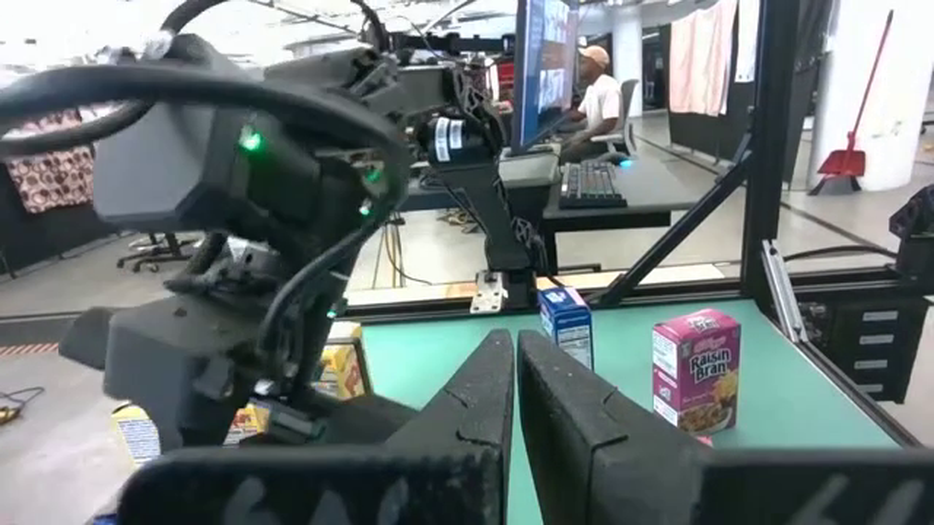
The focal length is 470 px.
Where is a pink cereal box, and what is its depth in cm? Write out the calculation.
Position in the image: (695, 340)
Endpoints: (653, 371), (737, 371)
Size in the image = 737 − 653 = 84 px
Physical size ≈ 8.2 cm
Distance from the camera = focal length × physical size / size in the image = 470 × 8.2 / 84 = 45.9 cm
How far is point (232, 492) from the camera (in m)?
0.036
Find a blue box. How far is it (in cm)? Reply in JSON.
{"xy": [565, 312], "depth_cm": 52.6}
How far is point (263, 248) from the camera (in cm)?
23.2
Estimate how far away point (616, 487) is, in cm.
5.1
